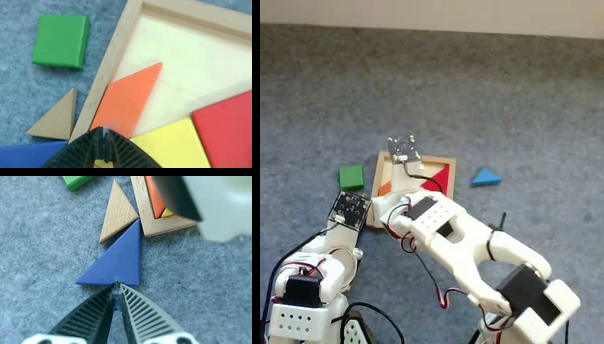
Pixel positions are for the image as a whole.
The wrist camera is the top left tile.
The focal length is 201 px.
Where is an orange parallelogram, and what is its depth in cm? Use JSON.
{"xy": [128, 100], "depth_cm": 12.1}
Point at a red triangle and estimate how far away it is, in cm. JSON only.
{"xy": [228, 140], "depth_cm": 10.8}
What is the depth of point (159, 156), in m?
0.116
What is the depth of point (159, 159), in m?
0.116
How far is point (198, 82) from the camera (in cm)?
11.8
